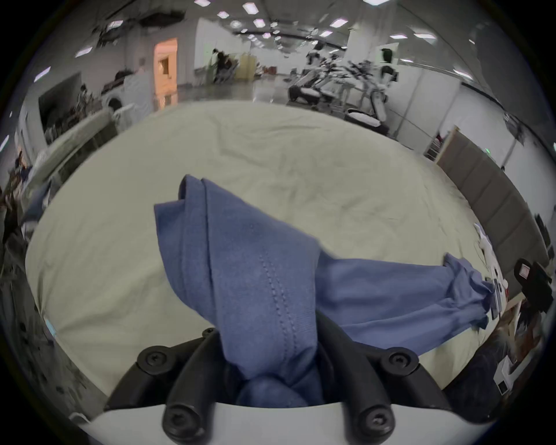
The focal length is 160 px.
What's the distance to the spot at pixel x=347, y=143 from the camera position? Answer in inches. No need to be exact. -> 20 inches.
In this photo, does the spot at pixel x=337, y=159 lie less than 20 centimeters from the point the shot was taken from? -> No.
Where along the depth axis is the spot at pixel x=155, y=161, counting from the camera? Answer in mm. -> 313 millimeters.
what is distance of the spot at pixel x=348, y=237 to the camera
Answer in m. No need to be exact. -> 0.25 meters.
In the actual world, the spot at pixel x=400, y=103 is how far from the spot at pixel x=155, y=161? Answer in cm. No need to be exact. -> 415 centimeters.
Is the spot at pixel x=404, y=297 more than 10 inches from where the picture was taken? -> No.
